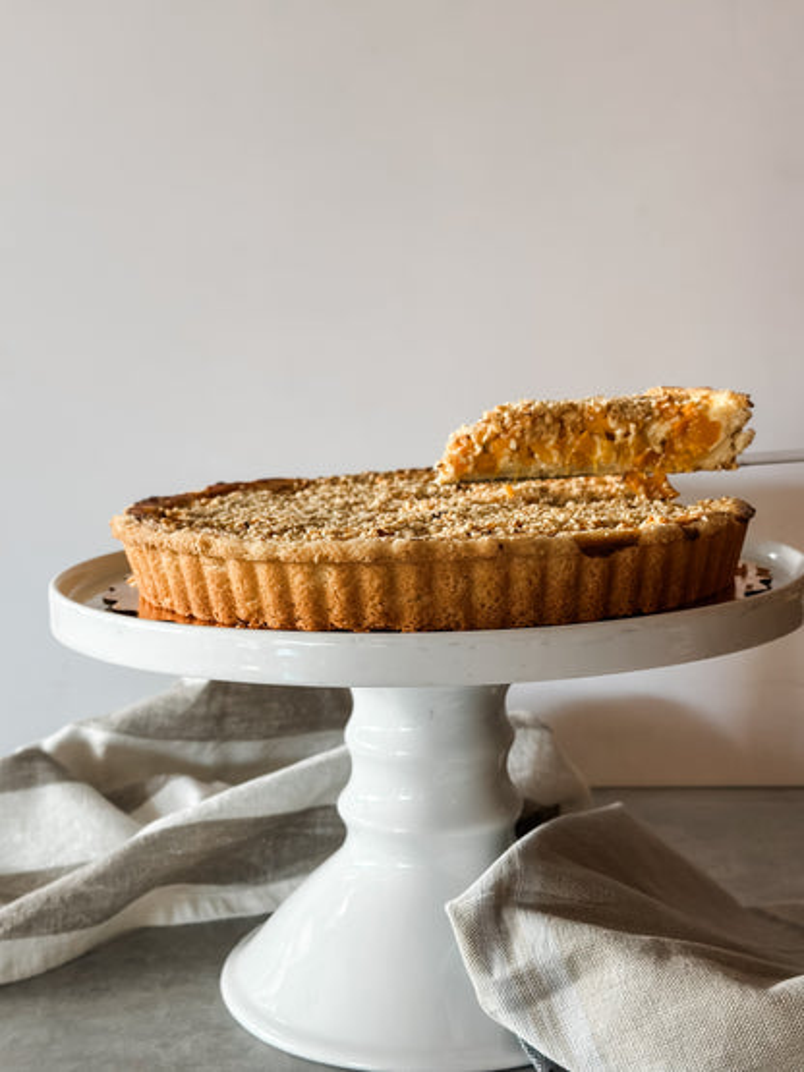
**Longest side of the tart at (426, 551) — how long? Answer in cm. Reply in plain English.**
Around 24.3 centimetres long.

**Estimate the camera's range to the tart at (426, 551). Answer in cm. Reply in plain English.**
Roughly 86.0 centimetres from the viewpoint.

